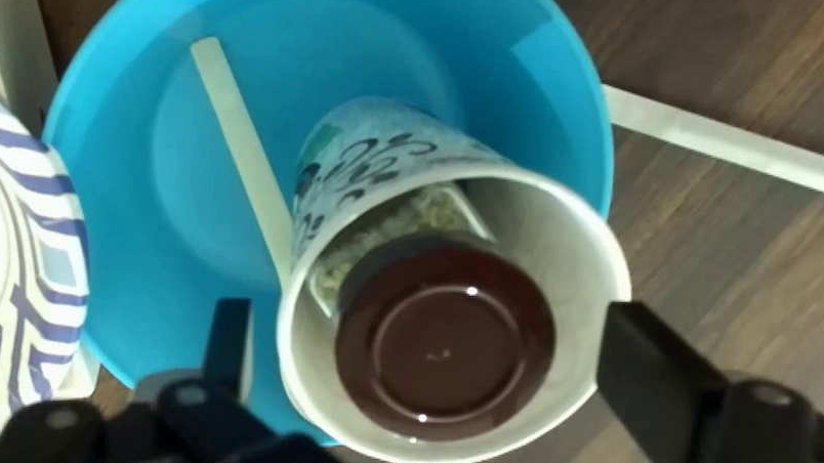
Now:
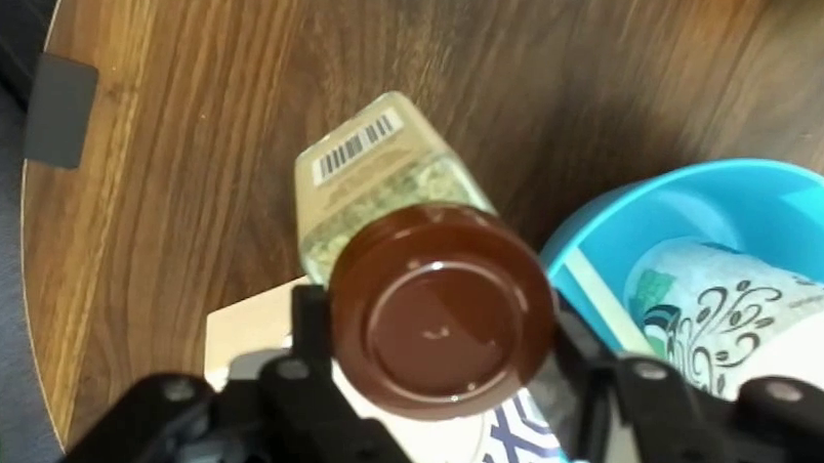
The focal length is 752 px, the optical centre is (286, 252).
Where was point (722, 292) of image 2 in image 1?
[371, 143]
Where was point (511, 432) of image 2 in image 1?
[36, 297]
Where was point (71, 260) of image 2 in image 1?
out of view
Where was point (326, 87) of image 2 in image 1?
out of view
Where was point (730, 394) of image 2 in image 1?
[300, 277]
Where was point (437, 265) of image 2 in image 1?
moved
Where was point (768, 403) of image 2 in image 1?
on the gripper
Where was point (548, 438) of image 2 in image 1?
[67, 310]
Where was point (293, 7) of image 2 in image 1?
out of view
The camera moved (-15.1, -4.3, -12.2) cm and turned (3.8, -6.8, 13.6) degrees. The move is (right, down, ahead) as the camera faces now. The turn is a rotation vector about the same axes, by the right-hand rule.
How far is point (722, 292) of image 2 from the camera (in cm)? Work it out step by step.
Match in image 1: (371, 143)
Lens distortion: small
Corrected for the turn = (371, 143) rotated by (-3.8, 6.8, -13.6) degrees = (438, 164)
Parallax in x = 438 - 722 = -284 px
Pixels from centre = 438 - 286 = 152 px
Depth = (focal length × move right - pixels from centre × move ahead) / parallax = (752 × (-15.1) - 152 × (-12.2)) / (-284) = (-11355.2 - (-1854.4)) / (-284) = -9500.8 / (-284) = 33.5 cm
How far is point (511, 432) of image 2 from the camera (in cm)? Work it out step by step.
Match in image 1: (36, 297)
Lens distortion: small
Corrected for the turn = (36, 297) rotated by (-3.8, 6.8, -13.6) degrees = (152, 391)
Parallax in x = 152 - 511 = -359 px
Pixels from centre = 152 - 286 = -134 px
Depth = (focal length × move right - pixels from centre × move ahead) / parallax = (752 × (-15.1) - (-134) × (-12.2)) / (-359) = (-11355.2 - 1634.8) / (-359) = -12990 / (-359) = 36.2 cm
